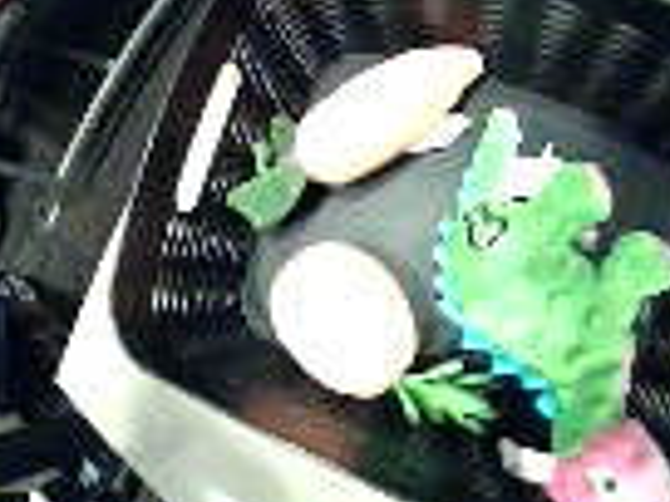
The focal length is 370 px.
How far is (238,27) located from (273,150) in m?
0.102

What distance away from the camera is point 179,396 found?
32.6cm

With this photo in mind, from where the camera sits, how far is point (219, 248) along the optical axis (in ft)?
0.942

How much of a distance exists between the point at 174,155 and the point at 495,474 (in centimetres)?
27.2

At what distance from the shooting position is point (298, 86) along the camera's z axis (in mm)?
316

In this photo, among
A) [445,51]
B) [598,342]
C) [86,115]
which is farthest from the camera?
[86,115]

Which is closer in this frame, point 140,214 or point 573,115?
point 140,214

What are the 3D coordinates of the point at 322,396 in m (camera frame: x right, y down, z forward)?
(-0.007, 0.093, 0.225)

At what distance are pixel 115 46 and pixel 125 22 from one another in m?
0.131

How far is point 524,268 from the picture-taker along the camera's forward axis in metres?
0.201

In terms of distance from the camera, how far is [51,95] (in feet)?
4.852

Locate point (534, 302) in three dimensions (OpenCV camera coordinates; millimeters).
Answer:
(111, 25, 191)

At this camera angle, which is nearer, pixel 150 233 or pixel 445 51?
pixel 150 233

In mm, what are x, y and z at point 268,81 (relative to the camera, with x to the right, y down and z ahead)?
(-51, -139, 289)

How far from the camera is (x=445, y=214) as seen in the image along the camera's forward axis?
284 millimetres

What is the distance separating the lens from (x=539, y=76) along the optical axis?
26.0 centimetres

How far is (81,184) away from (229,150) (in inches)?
57.14

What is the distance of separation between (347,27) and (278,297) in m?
0.231

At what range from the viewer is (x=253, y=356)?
0.254m

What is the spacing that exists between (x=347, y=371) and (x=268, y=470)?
0.166 m

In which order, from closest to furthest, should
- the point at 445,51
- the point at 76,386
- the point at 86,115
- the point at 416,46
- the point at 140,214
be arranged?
the point at 140,214, the point at 445,51, the point at 416,46, the point at 76,386, the point at 86,115

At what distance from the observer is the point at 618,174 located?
0.255m

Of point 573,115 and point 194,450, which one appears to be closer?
point 573,115
